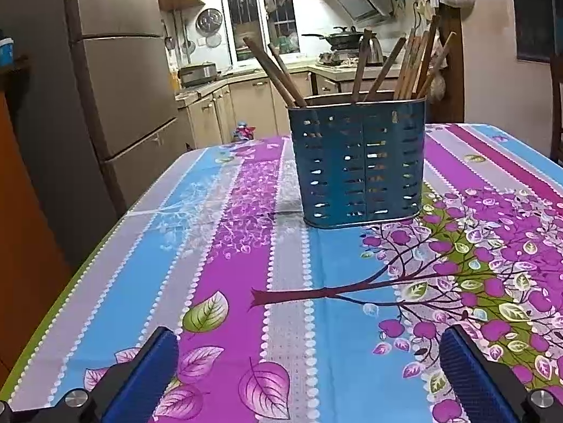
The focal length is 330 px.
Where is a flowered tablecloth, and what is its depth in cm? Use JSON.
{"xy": [286, 351], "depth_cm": 24.5}
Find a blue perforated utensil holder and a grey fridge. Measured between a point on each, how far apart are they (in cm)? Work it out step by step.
Blue perforated utensil holder: at (362, 166), depth ≈ 35.1 cm
Grey fridge: at (91, 42), depth ≈ 64.4 cm
Offset in the image plane ≈ 76.8 cm
Depth offset = 64.4 − 35.1 = 29.3 cm
Straight-line distance = √(offset in the image plane² + depth offset²) = √(76.8² + 29.3²) = 82.2 cm
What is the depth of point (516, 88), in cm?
139.3
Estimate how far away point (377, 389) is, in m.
0.205
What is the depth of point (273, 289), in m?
0.307
